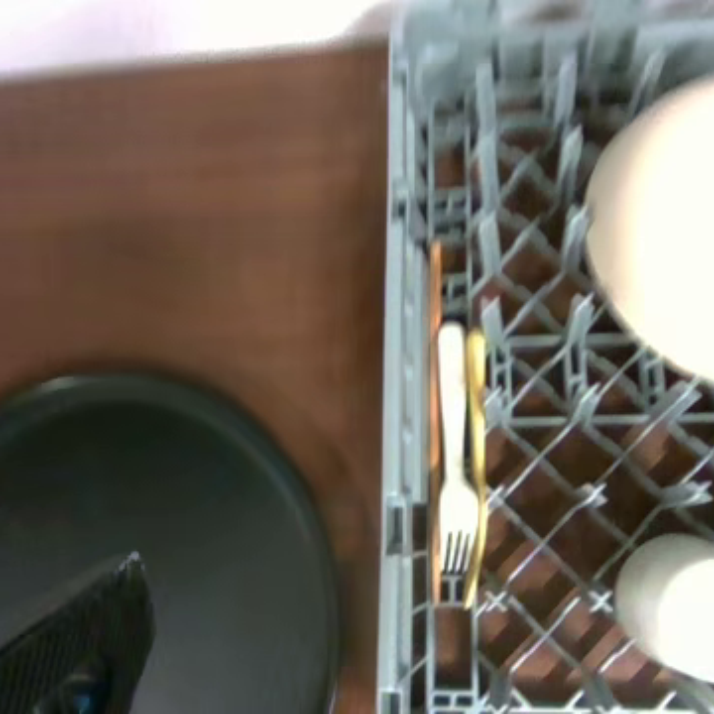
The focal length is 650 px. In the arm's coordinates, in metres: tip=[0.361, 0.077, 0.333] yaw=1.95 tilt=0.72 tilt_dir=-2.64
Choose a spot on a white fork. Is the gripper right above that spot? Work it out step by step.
White fork: at (457, 508)
Spot straight below the gripper: (505, 553)
Gap right in the picture ≈ -0.028 m
Gap up in the picture ≈ 0.026 m
Picture right, in the arm's axes = (cos(yaw), sin(yaw)) = (cos(1.95), sin(1.95)) = (-0.370, 0.929)
Picture up, in the arm's axes = (-sin(yaw), cos(yaw)) = (-0.929, -0.370)
Move = gap right × picture right + gap up × picture up = -0.028 × (-0.370, 0.929) + 0.026 × (-0.929, -0.370) = (-0.014, -0.036) m
New position = tip + move = (0.361, 0.077) + (-0.014, -0.036) = (0.347, 0.041) m
Distance to move = √((-0.014)² + (-0.036)²) = 0.039 m
Lined up (within 0.02 m)? 0.039 ≥ 0.02, so no
